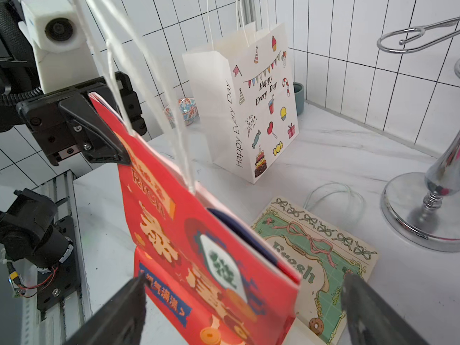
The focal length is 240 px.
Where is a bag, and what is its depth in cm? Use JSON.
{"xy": [238, 70], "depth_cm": 40.8}
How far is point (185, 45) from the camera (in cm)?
75.2
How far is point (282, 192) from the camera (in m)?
0.513
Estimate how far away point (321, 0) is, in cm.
59.3
